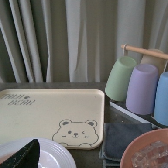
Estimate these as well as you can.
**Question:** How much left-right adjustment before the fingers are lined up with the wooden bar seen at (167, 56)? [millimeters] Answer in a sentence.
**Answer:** The lateral move that lines the hand up with the wooden bar seen at (167, 56) is 156 mm right.

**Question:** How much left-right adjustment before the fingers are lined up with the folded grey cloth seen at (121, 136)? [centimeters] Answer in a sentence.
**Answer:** To line the gripper up with the folded grey cloth seen at (121, 136), it needs to move 4.8 cm right.

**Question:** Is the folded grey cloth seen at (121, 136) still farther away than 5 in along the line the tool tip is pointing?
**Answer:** Yes

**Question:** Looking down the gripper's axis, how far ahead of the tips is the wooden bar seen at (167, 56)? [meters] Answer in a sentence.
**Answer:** The approach depth from the fingertips to the wooden bar seen at (167, 56) is about 0.338 m.

